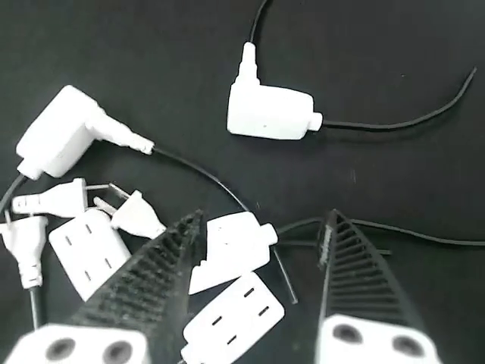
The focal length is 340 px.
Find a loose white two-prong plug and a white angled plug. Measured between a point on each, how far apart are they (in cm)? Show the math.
Loose white two-prong plug: pixel (53, 200), depth ≈ 19.9 cm
White angled plug: pixel (269, 114), depth ≈ 20.3 cm
Difference in the image plane ≈ 13.5 cm
Depth difference = 20.3 - 19.9 = 0.4 cm
Straight-line distance = √(difference in the image plane² + depth difference²) = √(13.5² + 0.4²) = 13.5 cm
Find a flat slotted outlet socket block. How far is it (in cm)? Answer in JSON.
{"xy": [87, 251], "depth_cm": 19.0}
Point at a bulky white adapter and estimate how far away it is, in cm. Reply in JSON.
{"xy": [61, 136], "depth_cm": 20.1}
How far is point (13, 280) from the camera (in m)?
0.202
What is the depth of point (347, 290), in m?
0.095
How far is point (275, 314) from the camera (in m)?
0.179
